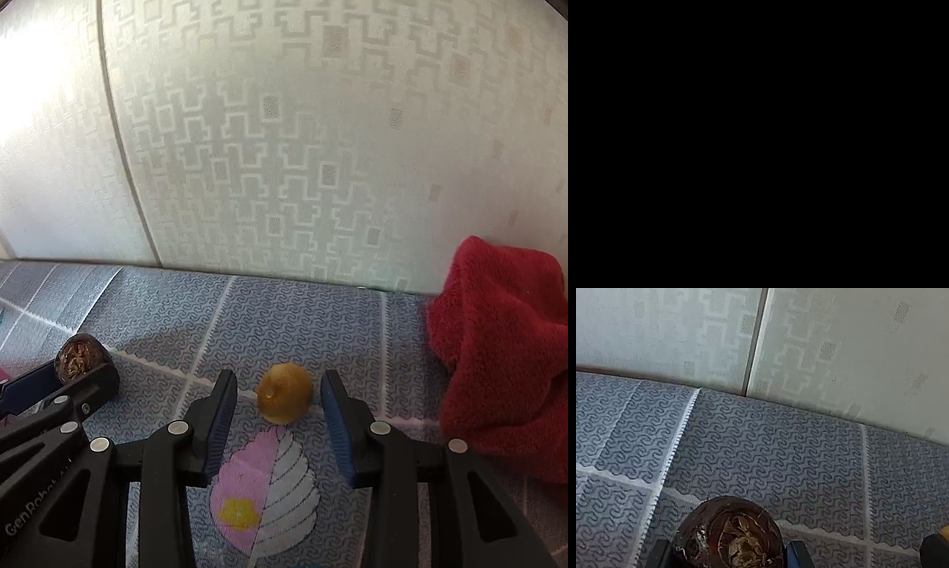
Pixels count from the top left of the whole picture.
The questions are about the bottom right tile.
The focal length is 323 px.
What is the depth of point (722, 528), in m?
0.11
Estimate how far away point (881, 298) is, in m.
0.13
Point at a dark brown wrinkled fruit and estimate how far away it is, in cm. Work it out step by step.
Location: (731, 556)
Opposite edges: (676, 565), (782, 537)
Apparent size = sqrt((782 - 676)**2 + (565 - 537)**2) = 110 px
Actual size ~ 3.9 cm
Distance = focal length * actual size / apparent size = 323 * 3.9 / 110 = 11.5 cm
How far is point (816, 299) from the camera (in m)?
0.14
